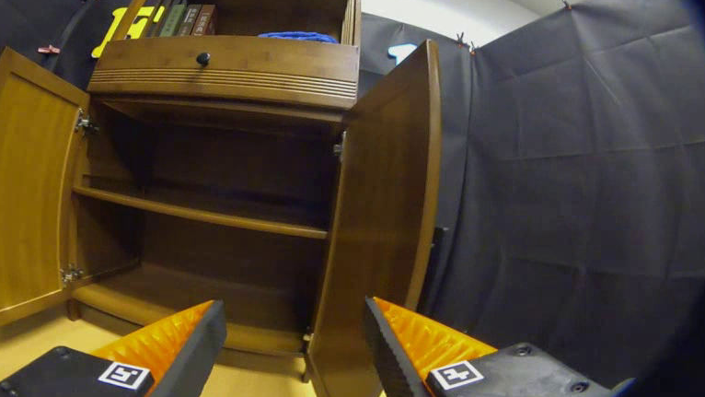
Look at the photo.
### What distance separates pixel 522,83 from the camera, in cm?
I'd say 95.1 cm.

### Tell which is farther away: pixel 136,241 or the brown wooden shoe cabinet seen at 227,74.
That would be pixel 136,241.

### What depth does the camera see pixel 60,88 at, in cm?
I'd estimate 28.2 cm.

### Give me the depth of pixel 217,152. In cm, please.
Approximately 77.2 cm.

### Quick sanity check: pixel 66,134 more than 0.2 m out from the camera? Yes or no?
Yes.

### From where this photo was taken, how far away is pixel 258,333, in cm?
56.8 cm.

